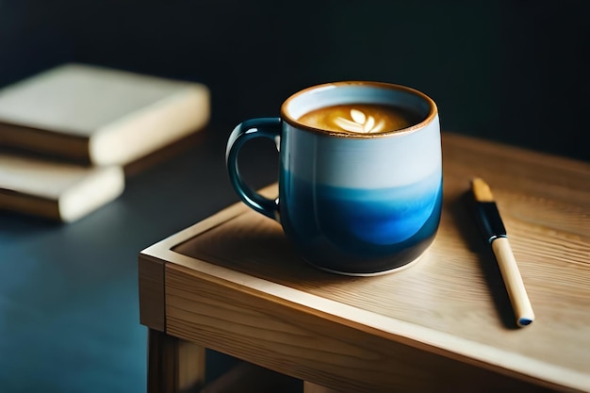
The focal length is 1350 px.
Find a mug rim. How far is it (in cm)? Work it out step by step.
Position in the image: (358, 135)
Endpoints: (281, 110), (437, 108)
Span in pixels = sqrt((437 - 281)^2 + (110 - 108)^2) = 156 px
True span: about 8.5 cm
Depth = focal length * true span / span in pixels = 1350 * 8.5 / 156 = 73.6 cm
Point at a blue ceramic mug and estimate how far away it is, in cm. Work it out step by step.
Position in the image: (352, 174)
Endpoints: (249, 120), (435, 233)
Span in pixels = sqrt((435 - 249)^2 + (233 - 120)^2) = 218 px
True span: about 11.7 cm
Depth = focal length * true span / span in pixels = 1350 * 11.7 / 218 = 72.5 cm
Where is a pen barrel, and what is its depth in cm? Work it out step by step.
Position in the image: (513, 281)
Endpoints: (498, 237), (527, 324)
Span in pixels = sqrt((527 - 498)^2 + (324 - 237)^2) = 92 px
True span: about 4.9 cm
Depth = focal length * true span / span in pixels = 1350 * 4.9 / 92 = 71.9 cm
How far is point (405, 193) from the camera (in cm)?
72.0
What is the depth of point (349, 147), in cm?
70.6
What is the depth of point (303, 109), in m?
0.764
